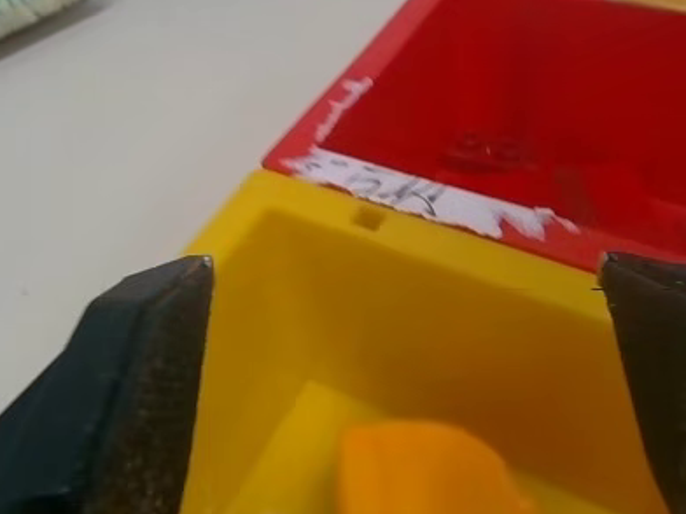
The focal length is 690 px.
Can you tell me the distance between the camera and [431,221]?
0.492 ft

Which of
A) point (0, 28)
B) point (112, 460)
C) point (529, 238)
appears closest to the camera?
point (112, 460)

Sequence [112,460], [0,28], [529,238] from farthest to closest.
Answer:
[0,28], [529,238], [112,460]

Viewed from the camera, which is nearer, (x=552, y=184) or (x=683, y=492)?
(x=683, y=492)

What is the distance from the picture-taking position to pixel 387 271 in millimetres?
152

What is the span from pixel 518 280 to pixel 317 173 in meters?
0.05

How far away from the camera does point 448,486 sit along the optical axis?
147 millimetres

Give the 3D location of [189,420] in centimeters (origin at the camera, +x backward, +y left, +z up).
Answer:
(-9.0, 2.0, -2.1)

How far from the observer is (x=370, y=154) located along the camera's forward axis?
194mm

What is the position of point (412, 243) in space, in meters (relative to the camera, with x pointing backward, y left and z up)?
(-0.146, -0.015, 0.003)

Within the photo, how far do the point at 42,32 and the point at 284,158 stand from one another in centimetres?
27.7

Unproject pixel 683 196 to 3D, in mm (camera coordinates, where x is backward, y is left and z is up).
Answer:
(-226, -113, 20)

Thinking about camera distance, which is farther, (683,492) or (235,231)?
(235,231)

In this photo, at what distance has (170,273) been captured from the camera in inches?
3.67

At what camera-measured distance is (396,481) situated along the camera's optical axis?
15.0cm

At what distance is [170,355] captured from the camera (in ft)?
0.26

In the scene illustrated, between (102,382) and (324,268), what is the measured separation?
0.10m

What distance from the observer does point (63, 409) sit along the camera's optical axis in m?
0.06

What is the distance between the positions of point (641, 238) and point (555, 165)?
1.63 inches

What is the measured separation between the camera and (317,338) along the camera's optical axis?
185mm

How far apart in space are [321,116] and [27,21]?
266 mm

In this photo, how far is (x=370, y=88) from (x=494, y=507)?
0.11 meters

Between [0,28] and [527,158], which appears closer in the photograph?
[527,158]
